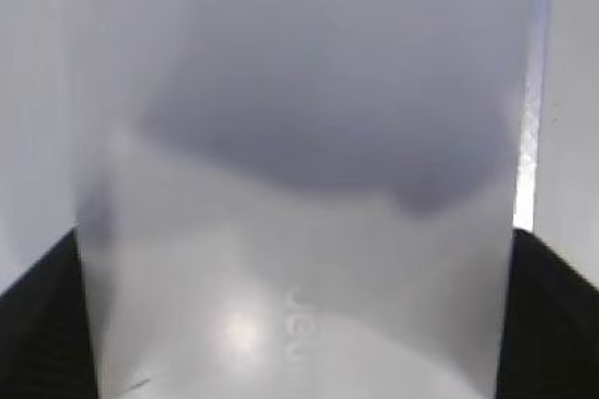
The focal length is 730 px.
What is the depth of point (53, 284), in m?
0.095
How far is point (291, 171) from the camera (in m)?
0.098
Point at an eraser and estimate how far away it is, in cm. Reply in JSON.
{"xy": [294, 173], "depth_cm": 9.8}
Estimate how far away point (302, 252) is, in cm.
10.2
